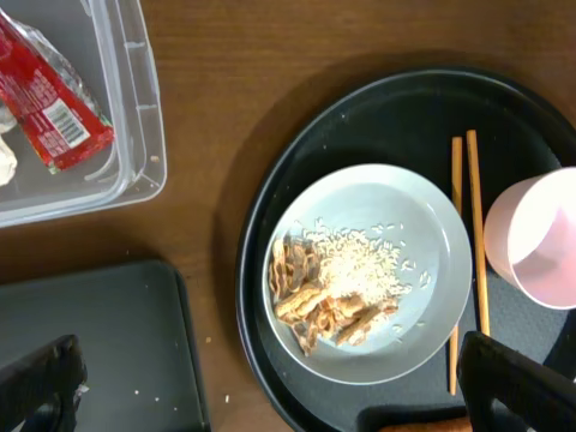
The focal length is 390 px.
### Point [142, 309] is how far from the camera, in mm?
~310 millimeters

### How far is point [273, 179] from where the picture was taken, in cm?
~31.3 centimeters

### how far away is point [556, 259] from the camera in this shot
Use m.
~0.376 meters

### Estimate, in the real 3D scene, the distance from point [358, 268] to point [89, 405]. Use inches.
~9.7 inches

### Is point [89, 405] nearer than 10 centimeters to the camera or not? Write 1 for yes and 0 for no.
0

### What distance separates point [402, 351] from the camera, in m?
~0.360 meters

